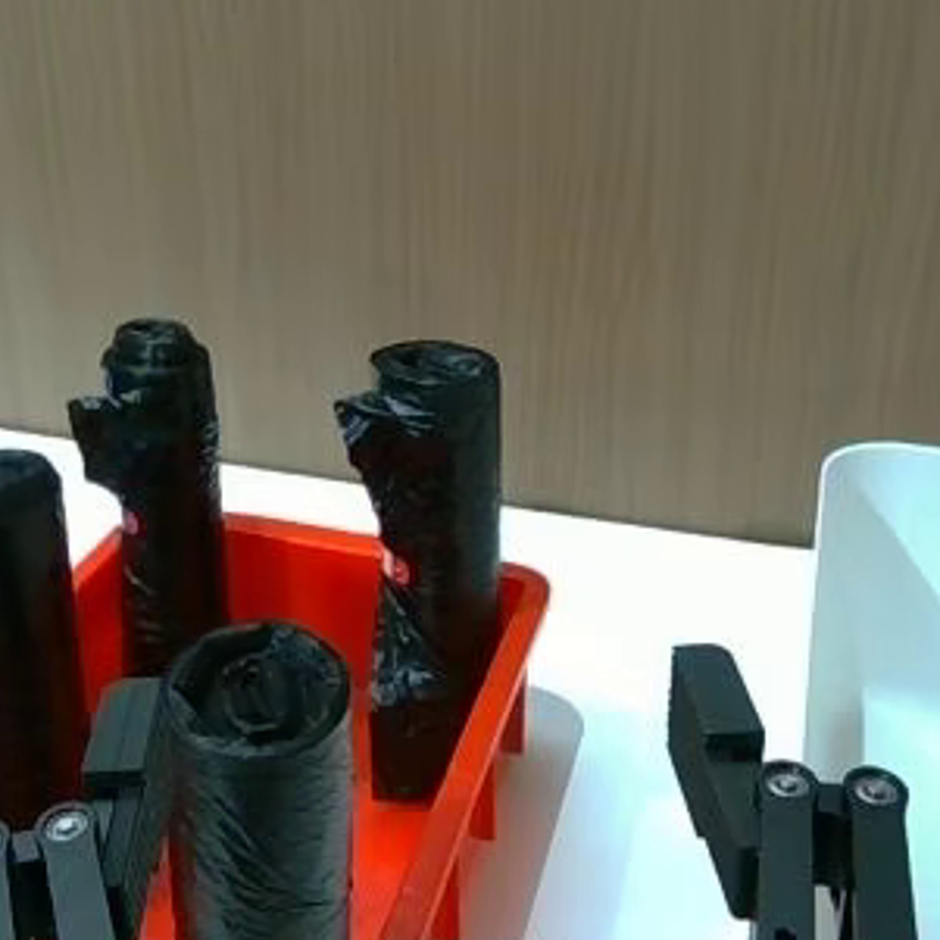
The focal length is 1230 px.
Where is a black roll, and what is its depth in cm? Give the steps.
Position in the image: (420, 435)
Edge pixels: (416, 341), (416, 797)
Apparent size = 797 - 341 = 456 px
Actual size ≈ 16.2 cm
Depth = focal length * actual size / apparent size = 1230 * 16.2 / 456 = 43.7 cm
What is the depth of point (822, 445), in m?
0.59
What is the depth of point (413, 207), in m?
0.61
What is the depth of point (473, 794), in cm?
35.9
